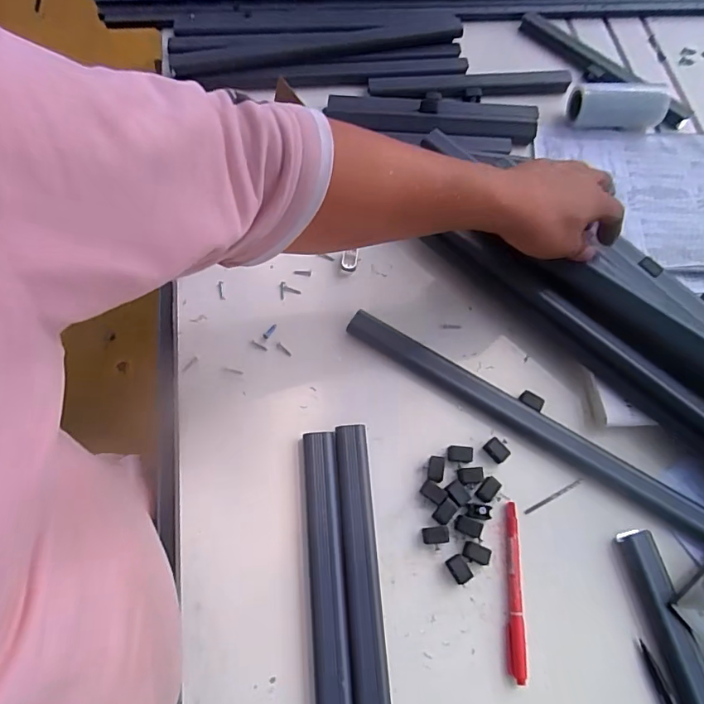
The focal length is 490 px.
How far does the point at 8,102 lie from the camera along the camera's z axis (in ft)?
0.634

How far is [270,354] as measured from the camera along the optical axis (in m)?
0.503

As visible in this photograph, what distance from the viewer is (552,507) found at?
17.64 inches

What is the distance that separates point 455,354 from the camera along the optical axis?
0.503 meters

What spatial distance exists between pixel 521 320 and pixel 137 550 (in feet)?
1.331

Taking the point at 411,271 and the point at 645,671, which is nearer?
the point at 645,671

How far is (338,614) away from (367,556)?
54 mm

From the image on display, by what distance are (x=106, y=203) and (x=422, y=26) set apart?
23.42 inches

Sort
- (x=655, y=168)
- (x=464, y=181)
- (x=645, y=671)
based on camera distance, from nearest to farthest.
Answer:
(x=464, y=181)
(x=645, y=671)
(x=655, y=168)

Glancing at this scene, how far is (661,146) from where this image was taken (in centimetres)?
60.0

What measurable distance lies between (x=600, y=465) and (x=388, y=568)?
8.55 inches

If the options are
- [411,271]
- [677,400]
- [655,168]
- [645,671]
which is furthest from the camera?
[655,168]

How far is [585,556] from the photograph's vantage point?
0.436 m

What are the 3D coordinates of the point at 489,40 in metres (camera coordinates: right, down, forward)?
(0.185, -0.421, 0.663)

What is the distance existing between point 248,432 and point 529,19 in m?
0.676

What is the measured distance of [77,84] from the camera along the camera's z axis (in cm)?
22.5

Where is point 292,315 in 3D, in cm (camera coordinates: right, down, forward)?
(-6.3, -3.8, 52.1)

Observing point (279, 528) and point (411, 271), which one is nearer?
point (279, 528)

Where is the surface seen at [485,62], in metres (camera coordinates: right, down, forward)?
(0.174, -0.376, 0.637)

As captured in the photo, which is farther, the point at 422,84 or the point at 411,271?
the point at 422,84

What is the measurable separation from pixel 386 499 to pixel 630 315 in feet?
0.935

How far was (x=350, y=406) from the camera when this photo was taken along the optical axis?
0.477m

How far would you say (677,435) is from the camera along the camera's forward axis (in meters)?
0.457
